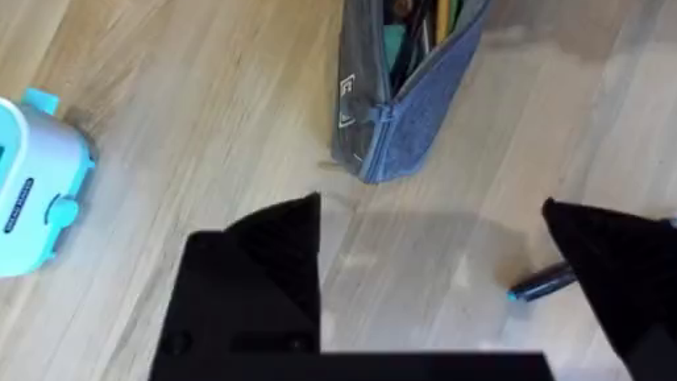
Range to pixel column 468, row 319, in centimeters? 37.9 cm.
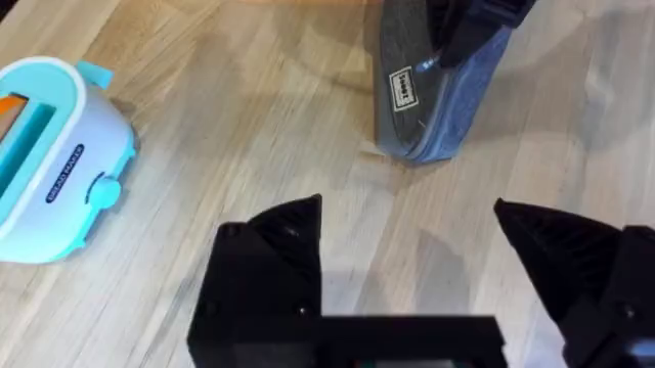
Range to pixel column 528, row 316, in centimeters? 31.1 cm.
